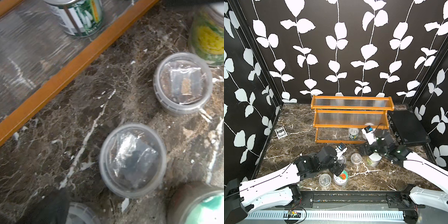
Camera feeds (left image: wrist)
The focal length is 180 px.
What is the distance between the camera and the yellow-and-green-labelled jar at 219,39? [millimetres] 191 mm
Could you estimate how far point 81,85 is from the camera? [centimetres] 28.8 cm
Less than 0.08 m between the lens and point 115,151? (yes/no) no
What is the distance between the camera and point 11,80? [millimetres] 315 mm
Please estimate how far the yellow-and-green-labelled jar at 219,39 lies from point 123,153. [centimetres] 17.3 cm
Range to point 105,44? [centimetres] 27.1 cm
